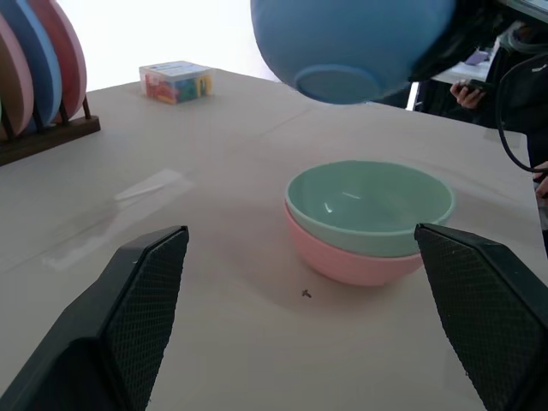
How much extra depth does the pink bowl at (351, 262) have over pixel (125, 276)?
168 millimetres

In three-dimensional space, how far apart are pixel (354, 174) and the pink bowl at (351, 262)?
119 millimetres

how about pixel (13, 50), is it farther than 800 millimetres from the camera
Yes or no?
no

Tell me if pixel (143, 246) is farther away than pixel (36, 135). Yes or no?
no

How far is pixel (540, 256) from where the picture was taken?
324 millimetres

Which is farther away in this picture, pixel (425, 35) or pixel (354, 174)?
pixel (354, 174)

